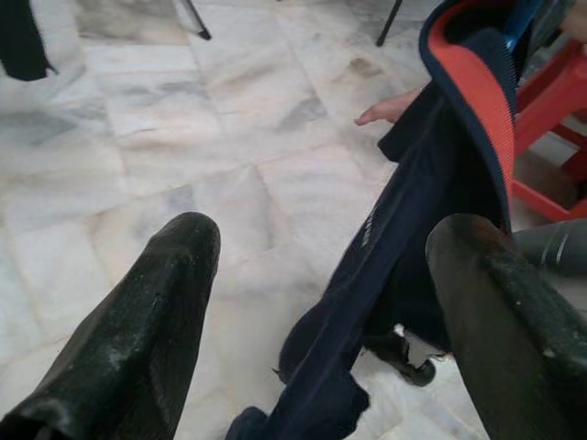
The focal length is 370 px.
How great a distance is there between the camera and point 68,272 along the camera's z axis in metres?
0.753

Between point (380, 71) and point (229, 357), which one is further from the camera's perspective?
point (380, 71)

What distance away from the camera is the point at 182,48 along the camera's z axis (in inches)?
42.98

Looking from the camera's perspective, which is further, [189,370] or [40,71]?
[40,71]

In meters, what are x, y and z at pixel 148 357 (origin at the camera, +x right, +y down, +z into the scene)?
(-0.023, 0.021, 0.058)

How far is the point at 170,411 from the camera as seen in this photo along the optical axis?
6.9 centimetres

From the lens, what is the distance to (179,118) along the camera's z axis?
3.191 feet

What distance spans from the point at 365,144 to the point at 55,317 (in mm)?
844

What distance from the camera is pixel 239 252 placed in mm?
840

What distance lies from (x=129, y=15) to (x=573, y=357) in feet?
4.486

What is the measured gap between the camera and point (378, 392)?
28.98 inches

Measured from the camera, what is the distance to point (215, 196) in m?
0.889

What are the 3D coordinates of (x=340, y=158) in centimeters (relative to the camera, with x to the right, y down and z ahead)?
(12.2, -17.7, 100.8)

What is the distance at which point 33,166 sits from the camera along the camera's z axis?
2.785 feet

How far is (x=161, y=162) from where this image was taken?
2.967 ft

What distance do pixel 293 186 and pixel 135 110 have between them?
0.461 m

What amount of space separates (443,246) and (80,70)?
1167mm

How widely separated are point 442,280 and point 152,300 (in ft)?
0.229

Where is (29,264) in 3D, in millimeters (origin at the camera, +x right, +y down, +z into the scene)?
(-540, 83, 748)

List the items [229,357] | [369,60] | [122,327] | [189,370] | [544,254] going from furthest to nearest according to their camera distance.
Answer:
[369,60] > [229,357] > [544,254] > [189,370] > [122,327]

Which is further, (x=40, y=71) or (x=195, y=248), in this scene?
(x=40, y=71)

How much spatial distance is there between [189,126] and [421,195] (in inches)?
35.61

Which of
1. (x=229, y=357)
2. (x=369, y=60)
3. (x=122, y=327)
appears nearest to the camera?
(x=122, y=327)
